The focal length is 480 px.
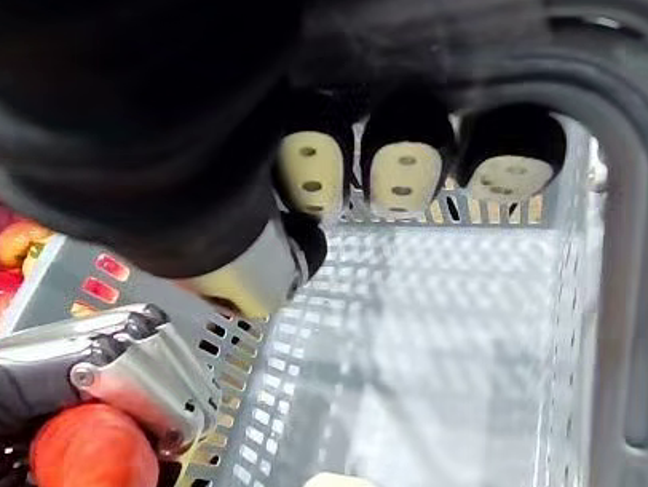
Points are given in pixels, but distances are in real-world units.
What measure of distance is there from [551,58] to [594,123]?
0.037ft

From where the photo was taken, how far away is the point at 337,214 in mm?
98

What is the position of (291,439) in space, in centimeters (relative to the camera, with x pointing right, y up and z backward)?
(-2.3, -13.4, -33.3)

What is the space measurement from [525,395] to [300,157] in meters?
0.279

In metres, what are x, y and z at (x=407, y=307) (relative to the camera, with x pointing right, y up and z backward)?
(0.061, -0.047, -0.358)

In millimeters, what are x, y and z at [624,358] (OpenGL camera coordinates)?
(45, -17, -75)

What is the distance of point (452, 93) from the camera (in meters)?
0.071

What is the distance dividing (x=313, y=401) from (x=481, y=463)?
11.4 cm

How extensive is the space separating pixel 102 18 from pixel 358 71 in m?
0.036

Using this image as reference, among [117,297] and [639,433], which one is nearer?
[639,433]

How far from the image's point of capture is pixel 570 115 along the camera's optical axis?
6.8 centimetres

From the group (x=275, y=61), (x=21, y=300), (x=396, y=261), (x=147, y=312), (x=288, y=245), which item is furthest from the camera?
(x=396, y=261)

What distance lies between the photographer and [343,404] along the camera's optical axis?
33.6cm

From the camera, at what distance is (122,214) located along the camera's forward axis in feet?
0.211

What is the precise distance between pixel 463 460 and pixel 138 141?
0.976 ft

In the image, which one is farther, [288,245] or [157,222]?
[288,245]

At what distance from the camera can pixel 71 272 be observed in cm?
27.4

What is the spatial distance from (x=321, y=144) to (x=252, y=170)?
0.013 metres

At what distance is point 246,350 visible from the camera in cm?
35.2

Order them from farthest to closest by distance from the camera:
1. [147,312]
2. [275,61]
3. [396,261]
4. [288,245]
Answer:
[396,261] > [147,312] > [288,245] > [275,61]

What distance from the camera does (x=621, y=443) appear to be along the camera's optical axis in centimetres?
8.0

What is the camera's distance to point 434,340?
1.116 ft

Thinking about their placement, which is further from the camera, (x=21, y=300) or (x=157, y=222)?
(x=21, y=300)
